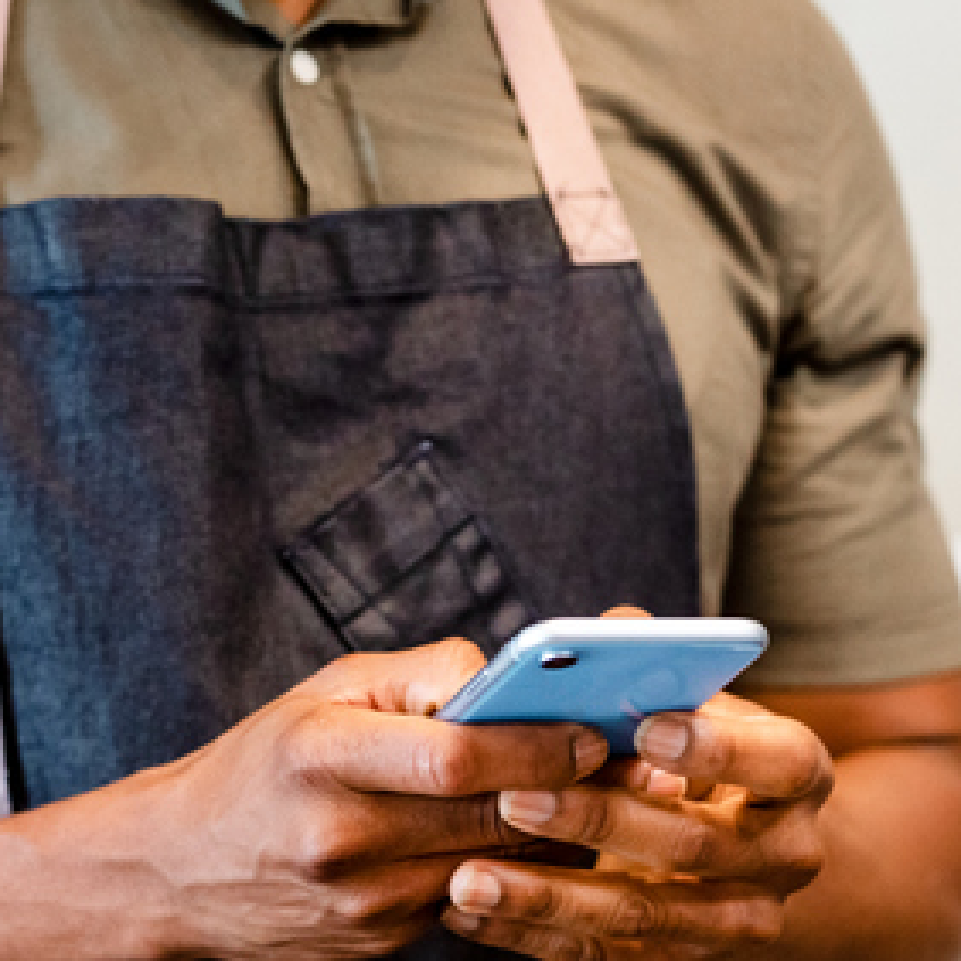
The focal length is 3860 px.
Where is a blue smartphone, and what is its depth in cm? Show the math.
Position in the image: (608, 673)
Edge pixels: (441, 710), (765, 645)
Apparent size = sqrt((765 - 441)^2 + (710 - 645)^2) = 330 px
Physical size ≈ 10.4 cm
Distance = focal length * physical size / apparent size = 3860 * 10.4 / 330 = 121.6 cm
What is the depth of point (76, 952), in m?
1.35
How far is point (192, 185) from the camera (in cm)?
144.3
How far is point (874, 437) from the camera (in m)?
1.54
